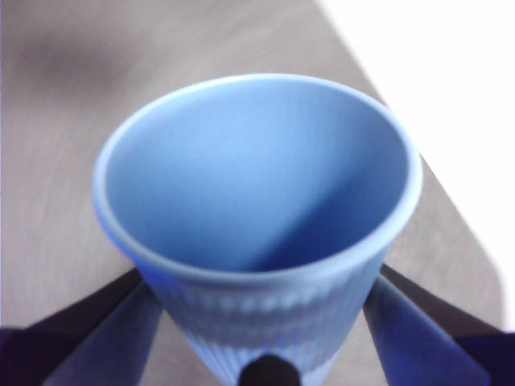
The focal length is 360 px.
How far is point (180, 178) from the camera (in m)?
0.114
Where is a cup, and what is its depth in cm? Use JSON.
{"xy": [257, 216], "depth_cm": 13.9}
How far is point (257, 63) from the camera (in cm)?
46.2
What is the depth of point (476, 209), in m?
0.720
